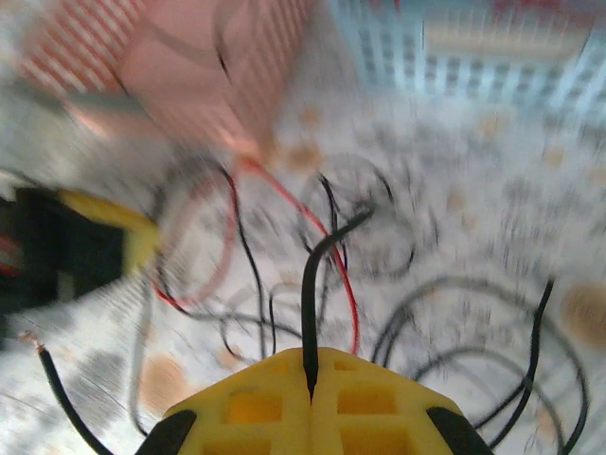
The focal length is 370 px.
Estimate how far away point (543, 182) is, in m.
0.244
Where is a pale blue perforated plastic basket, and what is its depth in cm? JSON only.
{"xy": [453, 47], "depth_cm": 20.9}
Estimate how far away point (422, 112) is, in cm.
28.3
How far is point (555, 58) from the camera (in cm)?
19.2
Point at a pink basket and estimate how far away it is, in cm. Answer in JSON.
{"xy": [182, 70], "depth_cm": 36.1}
